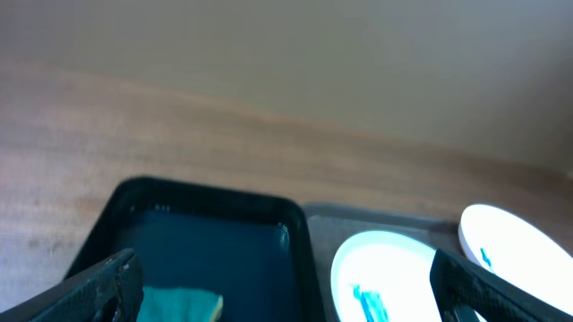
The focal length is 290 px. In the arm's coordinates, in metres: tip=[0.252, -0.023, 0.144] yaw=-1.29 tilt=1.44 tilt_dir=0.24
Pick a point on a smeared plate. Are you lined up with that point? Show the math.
Smeared plate: pixel (382, 259)
Going straight down, the gripper lands: below the image
Offset right in the image ≈ 0.168 m
Offset up in the image ≈ 0.160 m
Image right, in the arm's axes = (cos(yaw), sin(yaw)) = (cos(-1.29), sin(-1.29)) = (0.277, -0.961)
Image up, in the arm's axes = (-sin(yaw), cos(yaw)) = (0.961, 0.277)
Move = offset right * image right + offset up * image up = 0.168 * (0.277, -0.961) + 0.160 * (0.961, 0.277) = (0.200, -0.117) m
Target = tip + move = (0.252, -0.023) + (0.200, -0.117) = (0.452, -0.140) m
Length of the move = sqrt(0.200^2 + (-0.117)^2) = 0.232 m
Lined up (within 0.02 m)? 0.232 >= 0.02, so no
